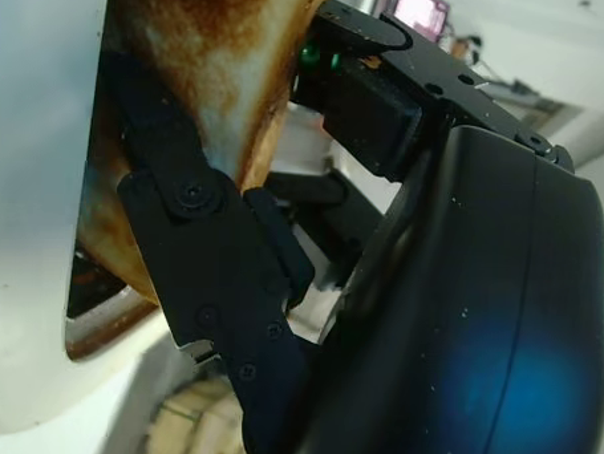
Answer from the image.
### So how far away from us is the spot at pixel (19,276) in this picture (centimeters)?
About 8.8 cm from the camera.

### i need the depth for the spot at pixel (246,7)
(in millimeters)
88 mm.

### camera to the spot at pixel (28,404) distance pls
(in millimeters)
Around 107 mm.

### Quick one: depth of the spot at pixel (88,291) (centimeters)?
Roughly 12.5 cm.

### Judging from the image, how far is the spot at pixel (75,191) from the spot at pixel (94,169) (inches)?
I get 0.7 in.

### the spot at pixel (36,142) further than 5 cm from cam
Yes

